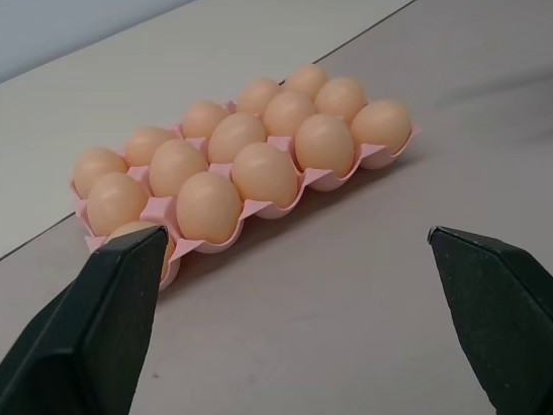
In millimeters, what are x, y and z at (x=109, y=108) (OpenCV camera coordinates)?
(-182, -108, 429)

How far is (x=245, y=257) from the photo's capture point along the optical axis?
247mm

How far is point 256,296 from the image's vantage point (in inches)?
8.82

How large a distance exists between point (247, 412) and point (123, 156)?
19.8 cm

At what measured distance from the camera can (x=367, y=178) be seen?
288mm

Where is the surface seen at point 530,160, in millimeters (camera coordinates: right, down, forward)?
(174, -32, 278)

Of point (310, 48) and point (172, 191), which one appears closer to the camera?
point (172, 191)

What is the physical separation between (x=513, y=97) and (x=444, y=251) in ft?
1.008

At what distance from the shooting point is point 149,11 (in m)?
0.655

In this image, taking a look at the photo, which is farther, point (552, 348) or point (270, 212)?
point (270, 212)

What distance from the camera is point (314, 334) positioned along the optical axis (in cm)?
20.1

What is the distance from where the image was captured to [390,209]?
0.856ft

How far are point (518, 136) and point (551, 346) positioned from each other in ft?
0.931

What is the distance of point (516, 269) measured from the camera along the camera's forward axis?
0.074m

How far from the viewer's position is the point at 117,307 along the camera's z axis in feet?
0.226

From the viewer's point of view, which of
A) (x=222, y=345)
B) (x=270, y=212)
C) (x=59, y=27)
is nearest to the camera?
(x=222, y=345)

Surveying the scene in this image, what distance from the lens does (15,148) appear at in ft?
1.275

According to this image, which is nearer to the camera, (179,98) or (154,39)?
(179,98)

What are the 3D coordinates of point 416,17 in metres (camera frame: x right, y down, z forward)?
(0.175, -0.239, 0.510)

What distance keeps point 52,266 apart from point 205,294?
116mm

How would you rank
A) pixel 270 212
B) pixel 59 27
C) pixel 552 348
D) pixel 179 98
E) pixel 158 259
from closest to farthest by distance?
pixel 552 348 → pixel 158 259 → pixel 270 212 → pixel 179 98 → pixel 59 27

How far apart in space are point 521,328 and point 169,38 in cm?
61.2

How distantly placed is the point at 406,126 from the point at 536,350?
223 millimetres
